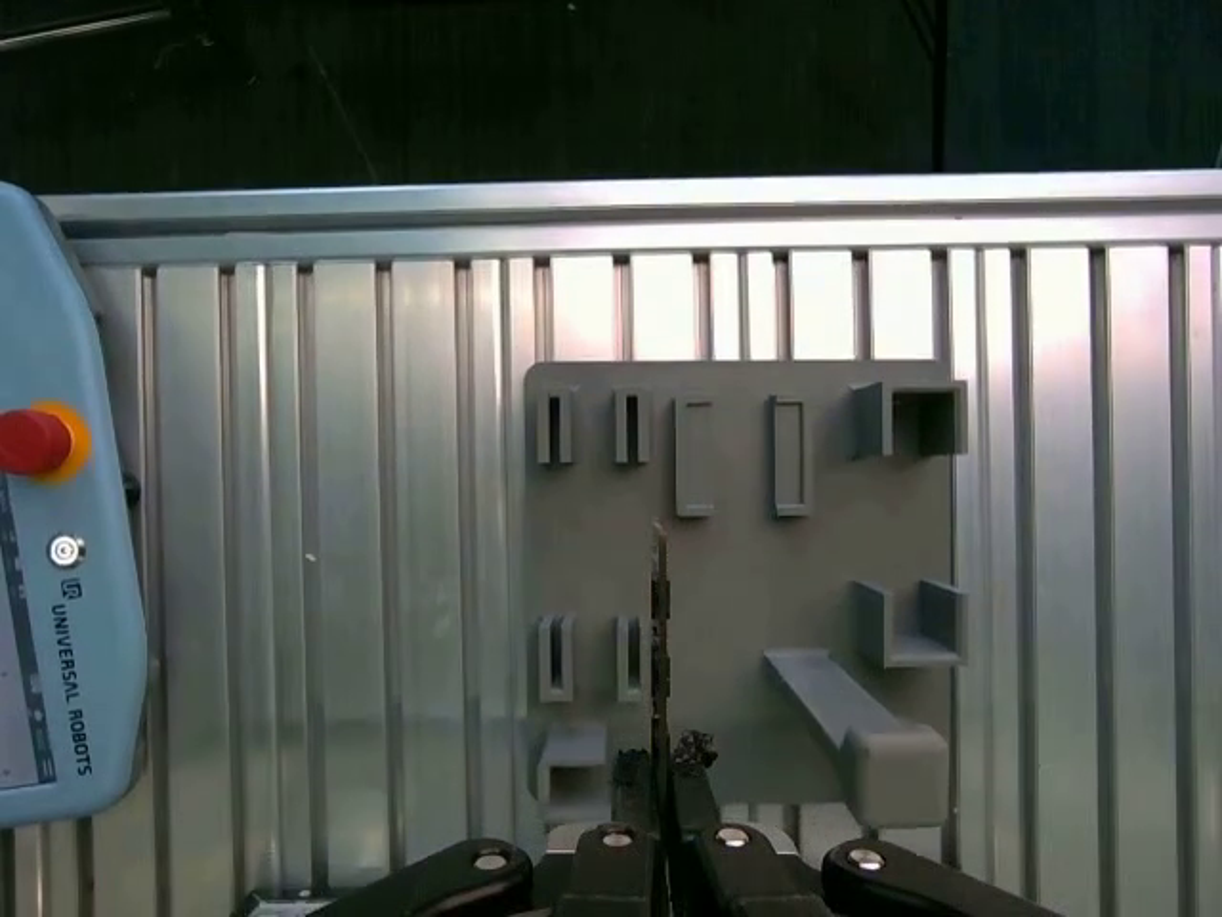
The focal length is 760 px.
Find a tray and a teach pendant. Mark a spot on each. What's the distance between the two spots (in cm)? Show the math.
Tray: at (743, 554), depth ~ 37.0 cm
Teach pendant: at (60, 574), depth ~ 33.9 cm
Difference across the image ~ 31.5 cm
Depth difference = 37.0 - 33.9 = 3.1 cm
Total distance = sqrt(difference across the image**2 + depth difference**2) = sqrt(31.5**2 + 3.1**2) = 31.7 cm
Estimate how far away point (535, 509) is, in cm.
37.0
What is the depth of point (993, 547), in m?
0.374
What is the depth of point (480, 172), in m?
1.154
